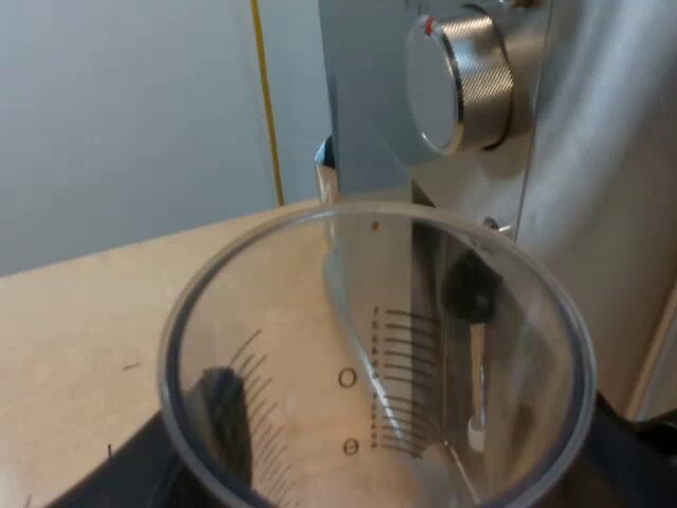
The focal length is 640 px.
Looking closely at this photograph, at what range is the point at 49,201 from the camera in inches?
39.84

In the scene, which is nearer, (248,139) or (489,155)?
(489,155)

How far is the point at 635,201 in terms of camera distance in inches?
5.13

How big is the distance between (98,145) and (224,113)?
0.640 ft

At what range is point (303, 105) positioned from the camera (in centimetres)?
104.5

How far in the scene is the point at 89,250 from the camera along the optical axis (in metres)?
1.088

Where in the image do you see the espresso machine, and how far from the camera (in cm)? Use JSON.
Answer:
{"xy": [602, 211], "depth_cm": 14.2}

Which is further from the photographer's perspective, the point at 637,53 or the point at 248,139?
the point at 248,139

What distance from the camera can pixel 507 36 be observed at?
15.9 cm

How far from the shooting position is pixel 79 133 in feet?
3.147

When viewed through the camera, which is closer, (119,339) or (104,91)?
(119,339)

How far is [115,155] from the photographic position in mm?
996

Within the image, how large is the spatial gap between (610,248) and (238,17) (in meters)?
0.892

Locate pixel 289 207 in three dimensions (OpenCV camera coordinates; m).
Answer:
(-0.054, -0.058, 0.593)

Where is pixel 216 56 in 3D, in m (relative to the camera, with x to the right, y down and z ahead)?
(-0.193, -0.315, 0.952)

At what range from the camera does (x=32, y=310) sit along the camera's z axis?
0.512 metres

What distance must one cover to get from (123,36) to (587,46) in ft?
2.916

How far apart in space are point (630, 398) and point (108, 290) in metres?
0.455

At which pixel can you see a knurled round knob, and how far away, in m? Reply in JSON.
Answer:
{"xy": [460, 80], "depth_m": 0.163}
